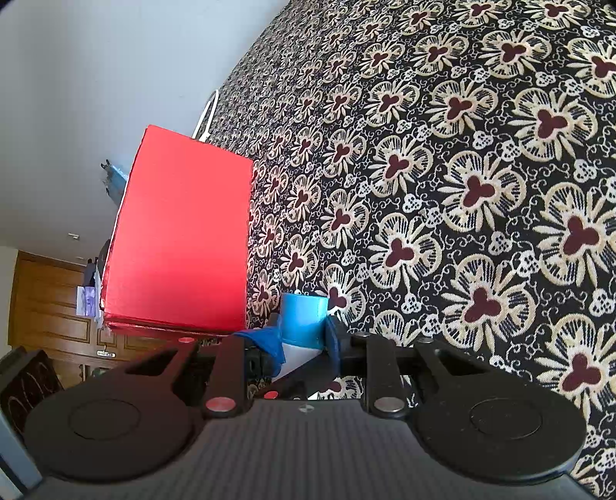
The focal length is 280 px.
Along the camera's viewing axis, the patterned cloth at (462, 192) is 12 cm out.
Point (419, 369) appears at a camera distance of 8 cm.
The image puts point (168, 38) at a depth of 44 cm.
Point (528, 219) has a depth from the camera of 9 cm.
The camera sees point (400, 65) at a depth of 16 cm.
Along the camera's viewing axis, point (460, 207) is 12 cm out.
Comparing point (261, 257) with point (324, 363), the object at greater depth is point (261, 257).
The patterned cloth at (462, 192) lies at a distance from point (261, 257) of about 18 cm.
